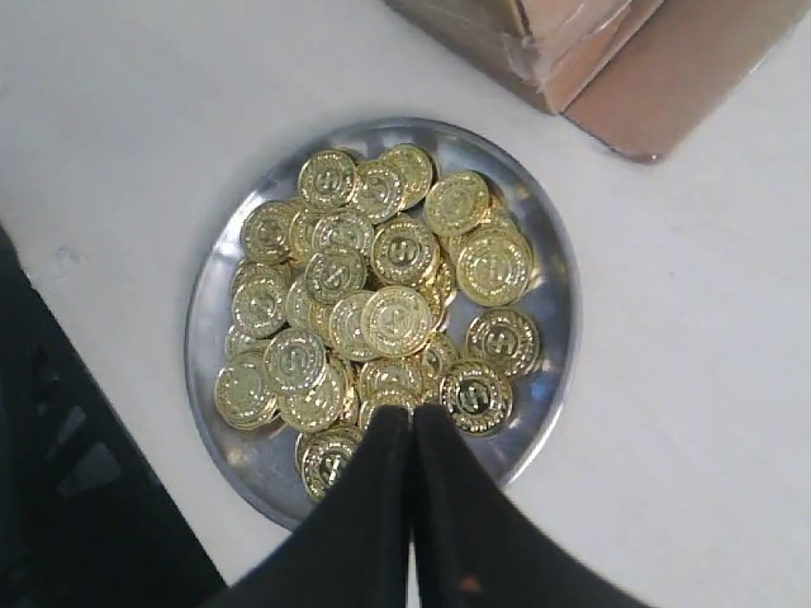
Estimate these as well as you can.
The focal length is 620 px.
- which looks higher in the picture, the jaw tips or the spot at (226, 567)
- the jaw tips
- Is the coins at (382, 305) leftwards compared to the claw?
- yes
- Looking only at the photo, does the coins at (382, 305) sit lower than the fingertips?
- no
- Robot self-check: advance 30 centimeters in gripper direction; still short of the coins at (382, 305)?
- no
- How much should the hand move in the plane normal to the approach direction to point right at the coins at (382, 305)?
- 1.0 centimeters to the left, 4.3 centimeters down
